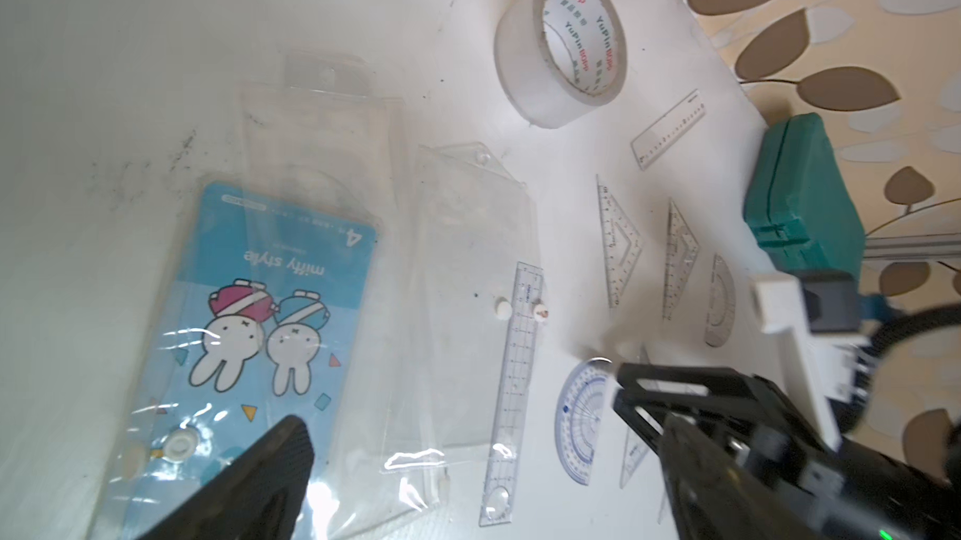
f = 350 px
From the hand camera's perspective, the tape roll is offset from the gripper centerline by 8 centimetres up.
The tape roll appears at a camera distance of 23 centimetres.
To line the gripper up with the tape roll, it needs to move 4 centimetres right.
